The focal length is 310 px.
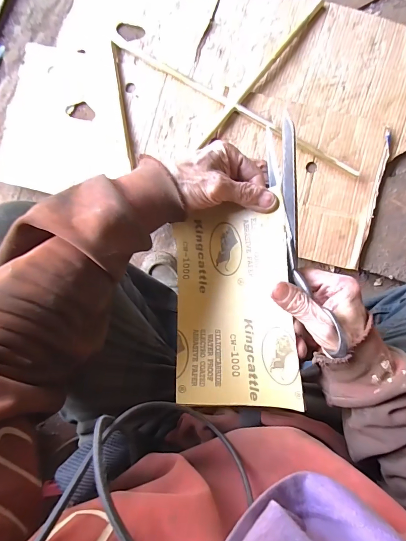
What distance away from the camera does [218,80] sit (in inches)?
25.98

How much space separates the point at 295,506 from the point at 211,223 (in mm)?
262

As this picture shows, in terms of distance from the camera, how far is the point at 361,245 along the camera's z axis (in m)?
0.622

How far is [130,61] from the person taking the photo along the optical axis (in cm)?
67.2

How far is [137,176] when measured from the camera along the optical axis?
29.2cm

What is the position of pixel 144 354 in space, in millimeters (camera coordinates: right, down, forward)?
(-74, 107, 392)

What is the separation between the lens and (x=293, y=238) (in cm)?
30.8

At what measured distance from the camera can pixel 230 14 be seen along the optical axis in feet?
2.163

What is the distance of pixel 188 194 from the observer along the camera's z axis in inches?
11.66

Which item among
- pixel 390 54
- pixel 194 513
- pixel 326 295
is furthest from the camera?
pixel 390 54

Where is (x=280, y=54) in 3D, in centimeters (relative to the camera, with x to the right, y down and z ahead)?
(16.2, -45.1, 64.8)

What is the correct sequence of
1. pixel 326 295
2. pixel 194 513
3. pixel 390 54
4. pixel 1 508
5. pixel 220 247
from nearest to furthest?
pixel 1 508
pixel 194 513
pixel 326 295
pixel 220 247
pixel 390 54

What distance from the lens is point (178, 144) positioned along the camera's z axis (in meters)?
0.665

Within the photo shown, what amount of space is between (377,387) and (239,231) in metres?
0.196

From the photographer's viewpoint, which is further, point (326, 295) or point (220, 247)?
point (220, 247)

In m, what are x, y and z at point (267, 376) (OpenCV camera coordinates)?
(0.068, 0.111, 0.325)

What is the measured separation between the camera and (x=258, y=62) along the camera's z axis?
657 mm

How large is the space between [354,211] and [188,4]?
566mm

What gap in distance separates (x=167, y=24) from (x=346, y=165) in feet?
1.599

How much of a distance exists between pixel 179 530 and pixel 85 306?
0.183 m

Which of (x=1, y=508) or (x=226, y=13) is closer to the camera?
(x=1, y=508)

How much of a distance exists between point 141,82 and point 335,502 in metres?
0.753
